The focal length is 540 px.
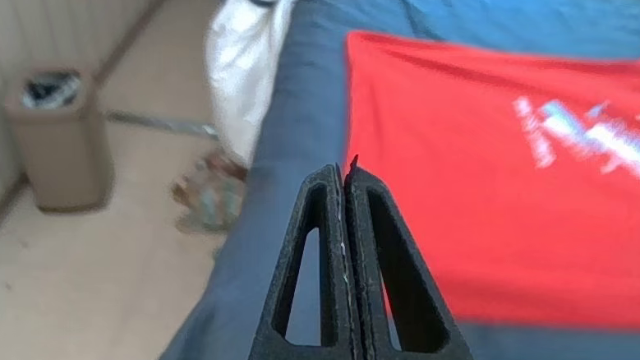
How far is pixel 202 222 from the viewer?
50.30 inches

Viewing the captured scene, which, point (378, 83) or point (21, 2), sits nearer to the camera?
point (378, 83)

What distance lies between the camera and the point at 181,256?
3.915 feet

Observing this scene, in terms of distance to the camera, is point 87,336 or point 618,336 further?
point 87,336

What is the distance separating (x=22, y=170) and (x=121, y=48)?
633 mm

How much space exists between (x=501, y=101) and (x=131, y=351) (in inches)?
32.16

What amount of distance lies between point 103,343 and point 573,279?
896mm

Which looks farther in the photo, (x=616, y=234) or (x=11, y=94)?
(x=11, y=94)

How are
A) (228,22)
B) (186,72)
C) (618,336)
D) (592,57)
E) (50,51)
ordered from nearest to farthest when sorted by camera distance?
(618,336), (592,57), (228,22), (50,51), (186,72)

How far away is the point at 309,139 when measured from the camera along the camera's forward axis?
1.910 feet

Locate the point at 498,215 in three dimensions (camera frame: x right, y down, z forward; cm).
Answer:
(16.5, 3.4, 50.3)

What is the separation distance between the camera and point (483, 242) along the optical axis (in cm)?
47.5

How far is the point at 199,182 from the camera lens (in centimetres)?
135.6

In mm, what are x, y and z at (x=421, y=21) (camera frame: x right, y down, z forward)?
(151, -236, 818)

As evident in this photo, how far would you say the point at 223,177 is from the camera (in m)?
1.353

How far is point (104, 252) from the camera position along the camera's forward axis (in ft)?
3.887

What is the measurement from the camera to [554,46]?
802mm

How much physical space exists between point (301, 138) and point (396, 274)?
48.8 centimetres

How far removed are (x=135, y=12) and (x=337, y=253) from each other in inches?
77.76

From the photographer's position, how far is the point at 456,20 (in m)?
0.837

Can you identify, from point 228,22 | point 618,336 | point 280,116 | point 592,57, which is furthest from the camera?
point 228,22

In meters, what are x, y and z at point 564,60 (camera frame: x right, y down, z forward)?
(0.330, -0.162, 0.745)

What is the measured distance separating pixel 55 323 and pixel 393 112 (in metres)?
0.846
